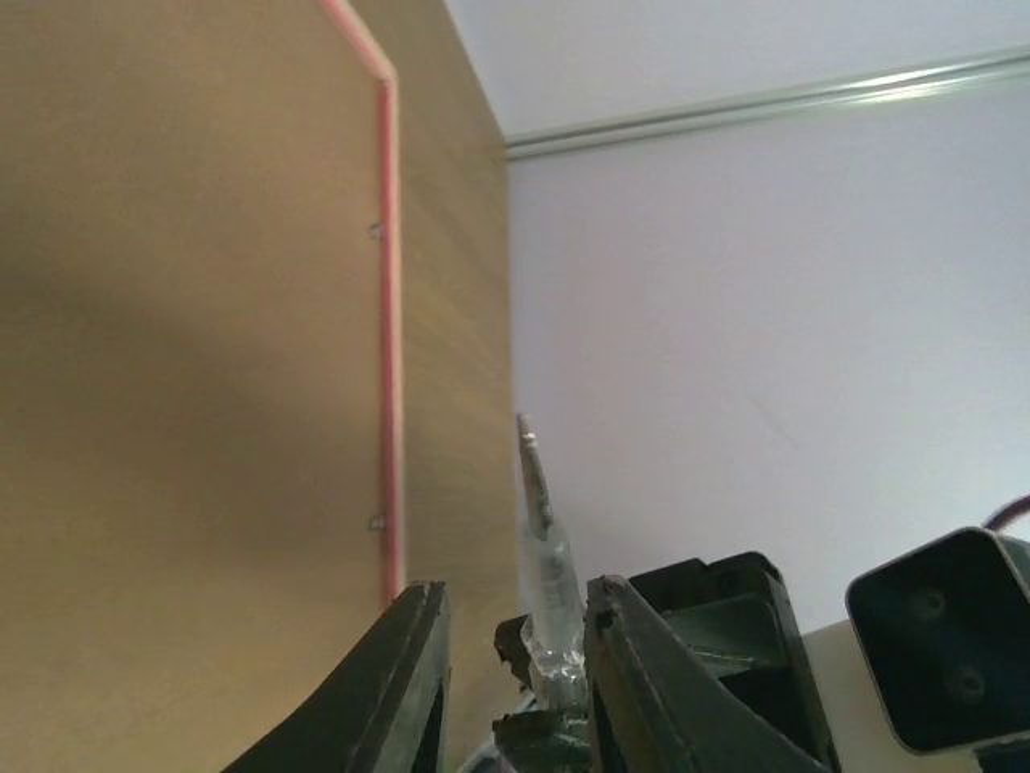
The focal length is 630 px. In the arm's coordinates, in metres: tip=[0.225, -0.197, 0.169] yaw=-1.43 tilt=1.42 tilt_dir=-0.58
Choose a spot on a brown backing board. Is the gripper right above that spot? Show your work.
Brown backing board: at (190, 491)
Spot straight below the gripper: (517, 619)
Offset right in the image ≈ 0.094 m (measured in the arm's xy plane; from this camera angle, the point appears left of the landing spot)
Offset up in the image ≈ 0.052 m
Image right, in the arm's axes = (cos(yaw), sin(yaw)) = (cos(-1.43), sin(-1.43)) = (0.140, -0.990)
Image up, in the arm's axes = (-sin(yaw), cos(yaw)) = (0.990, 0.140)
Move = offset right · image right + offset up · image up = 0.094 · (0.140, -0.990) + 0.052 · (0.990, 0.140) = (0.065, -0.086) m
Target = tip + move = (0.225, -0.197) + (0.065, -0.086) = (0.290, -0.283) m
Length of the move = √(0.065² + (-0.086)²) = 0.108 m
Lined up (within 0.02 m)? 0.108 ≥ 0.02, so no
